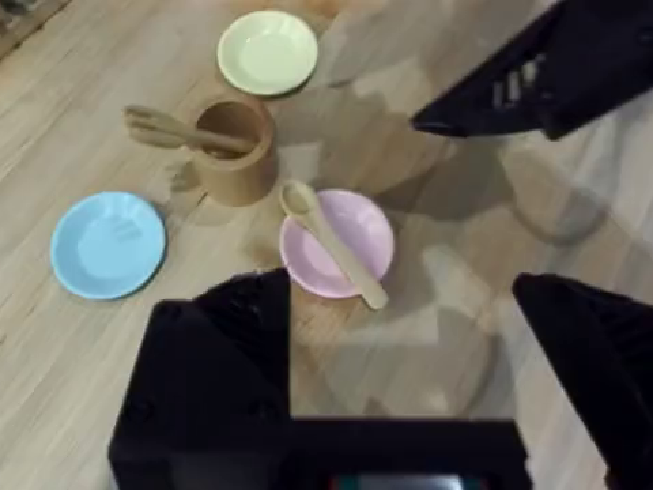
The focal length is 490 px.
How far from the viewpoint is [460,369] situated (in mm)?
332

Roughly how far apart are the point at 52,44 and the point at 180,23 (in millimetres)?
107

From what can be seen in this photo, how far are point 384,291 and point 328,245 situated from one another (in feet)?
0.162

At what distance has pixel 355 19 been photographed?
16.56 inches

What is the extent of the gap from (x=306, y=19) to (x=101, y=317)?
290mm

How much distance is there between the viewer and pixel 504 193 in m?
0.375

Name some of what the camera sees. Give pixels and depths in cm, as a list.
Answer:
- pale yellow plate (270, 53): 40.0 cm
- wooden fork (170, 129): 28.7 cm
- light blue plate (108, 242): 34.2 cm
- pink plate (353, 219): 35.6 cm
- brown wooden cup (234, 153): 34.3 cm
- small wooden spoon (332, 242): 34.2 cm

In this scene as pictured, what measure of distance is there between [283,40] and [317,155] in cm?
10.7

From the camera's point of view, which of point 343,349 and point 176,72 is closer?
point 343,349

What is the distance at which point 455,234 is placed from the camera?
36.3 cm

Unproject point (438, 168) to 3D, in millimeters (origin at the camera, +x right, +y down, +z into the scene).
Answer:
(84, -58, 380)

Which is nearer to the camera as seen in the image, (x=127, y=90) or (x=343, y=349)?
(x=343, y=349)

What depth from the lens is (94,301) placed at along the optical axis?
1.090ft

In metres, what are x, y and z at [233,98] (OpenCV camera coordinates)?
(-0.062, -0.096, 0.324)

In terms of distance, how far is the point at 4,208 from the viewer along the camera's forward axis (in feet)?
1.148

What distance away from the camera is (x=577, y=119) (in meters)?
0.211

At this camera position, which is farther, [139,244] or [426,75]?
[426,75]

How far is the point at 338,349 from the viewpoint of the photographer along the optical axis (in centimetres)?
33.2
